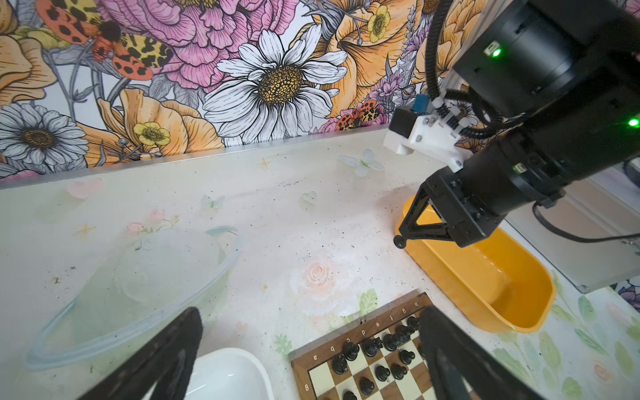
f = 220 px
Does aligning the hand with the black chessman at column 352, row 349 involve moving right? yep
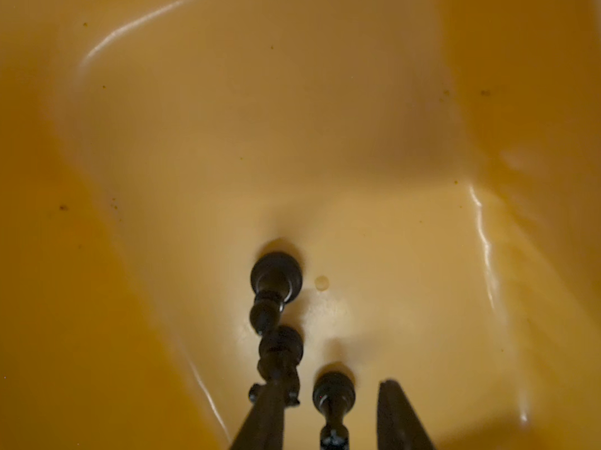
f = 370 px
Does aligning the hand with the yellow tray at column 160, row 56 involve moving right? nope
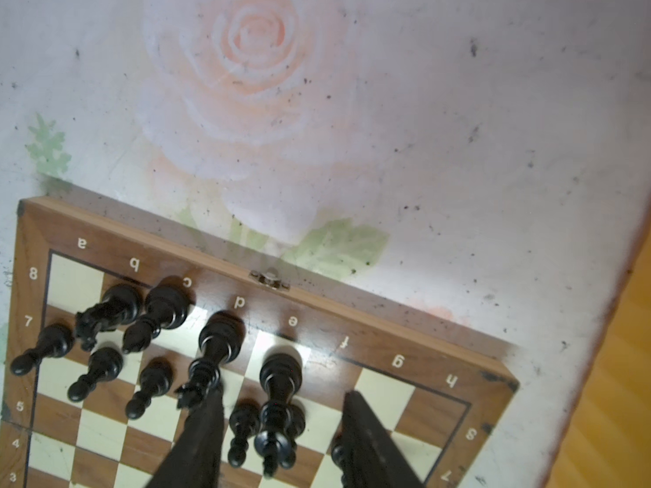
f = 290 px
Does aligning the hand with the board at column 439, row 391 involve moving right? yep
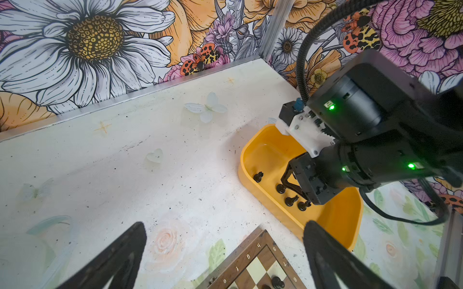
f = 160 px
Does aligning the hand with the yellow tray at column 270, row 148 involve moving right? yep
